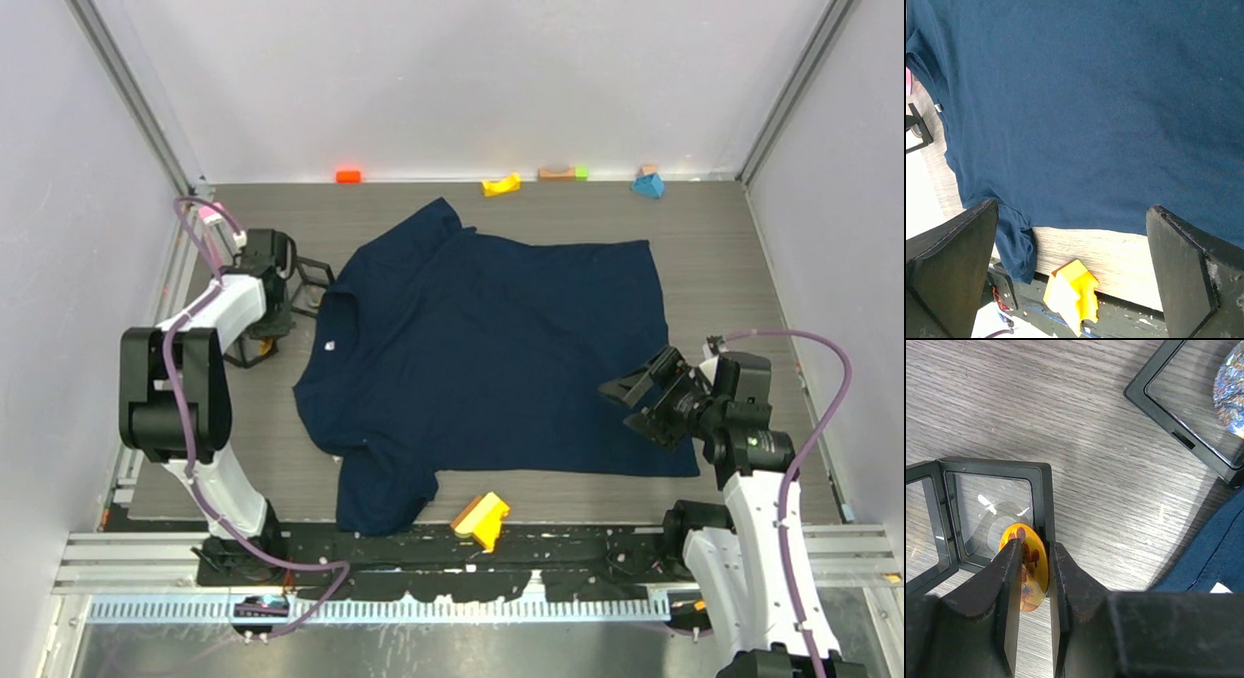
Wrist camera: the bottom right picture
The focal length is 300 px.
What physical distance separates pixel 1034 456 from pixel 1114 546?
0.222 ft

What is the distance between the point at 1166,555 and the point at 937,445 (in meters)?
0.142

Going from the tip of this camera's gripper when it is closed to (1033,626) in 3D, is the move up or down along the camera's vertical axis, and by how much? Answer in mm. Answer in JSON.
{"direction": "down", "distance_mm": 62}

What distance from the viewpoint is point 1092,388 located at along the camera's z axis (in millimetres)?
146

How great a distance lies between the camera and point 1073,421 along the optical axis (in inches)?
5.99

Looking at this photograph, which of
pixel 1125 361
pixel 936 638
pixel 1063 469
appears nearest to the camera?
pixel 936 638

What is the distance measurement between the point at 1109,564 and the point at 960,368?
13.3 centimetres

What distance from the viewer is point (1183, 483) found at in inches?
6.25

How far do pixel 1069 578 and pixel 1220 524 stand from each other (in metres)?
0.096

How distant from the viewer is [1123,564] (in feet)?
0.590

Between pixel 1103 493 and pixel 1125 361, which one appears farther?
pixel 1103 493

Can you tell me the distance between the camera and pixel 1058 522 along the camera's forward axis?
17.4cm

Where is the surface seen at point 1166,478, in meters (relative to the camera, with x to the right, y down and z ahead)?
(0.045, -0.015, 0.158)

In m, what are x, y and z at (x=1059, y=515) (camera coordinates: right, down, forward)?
(-0.009, 0.003, 0.172)

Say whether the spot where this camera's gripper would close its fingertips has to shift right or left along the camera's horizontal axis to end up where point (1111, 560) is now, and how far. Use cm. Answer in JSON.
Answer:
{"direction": "right", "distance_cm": 4.1}

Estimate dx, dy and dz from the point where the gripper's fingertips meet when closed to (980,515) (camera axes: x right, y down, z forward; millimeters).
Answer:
(-35, -15, 25)

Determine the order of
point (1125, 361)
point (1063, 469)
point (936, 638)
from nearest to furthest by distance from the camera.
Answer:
point (936, 638)
point (1125, 361)
point (1063, 469)

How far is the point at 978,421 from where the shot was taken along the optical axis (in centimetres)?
15.7

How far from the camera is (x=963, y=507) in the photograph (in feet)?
0.567

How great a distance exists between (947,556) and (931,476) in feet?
0.162

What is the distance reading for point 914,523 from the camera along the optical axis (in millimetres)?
185

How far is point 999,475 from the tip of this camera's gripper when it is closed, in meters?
0.041

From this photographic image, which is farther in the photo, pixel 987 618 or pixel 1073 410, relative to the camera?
pixel 1073 410

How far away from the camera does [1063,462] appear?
161mm

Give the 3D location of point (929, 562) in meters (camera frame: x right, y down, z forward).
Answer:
(-0.099, 0.036, 0.195)

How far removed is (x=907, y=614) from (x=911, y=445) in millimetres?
162
